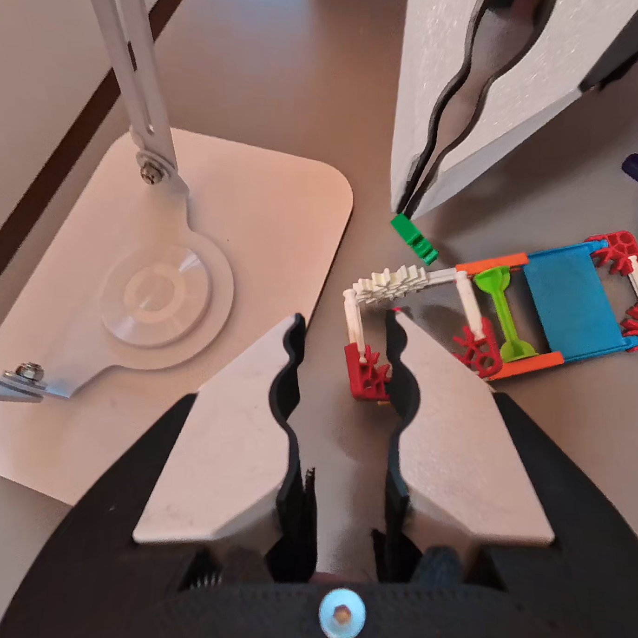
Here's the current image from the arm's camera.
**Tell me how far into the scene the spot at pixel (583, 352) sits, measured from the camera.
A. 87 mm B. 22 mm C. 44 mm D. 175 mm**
D.

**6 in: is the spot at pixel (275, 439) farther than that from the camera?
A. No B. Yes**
A.

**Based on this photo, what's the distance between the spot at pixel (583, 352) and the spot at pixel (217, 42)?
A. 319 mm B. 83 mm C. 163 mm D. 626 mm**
A.

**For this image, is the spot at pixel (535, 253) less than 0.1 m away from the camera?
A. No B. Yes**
A.

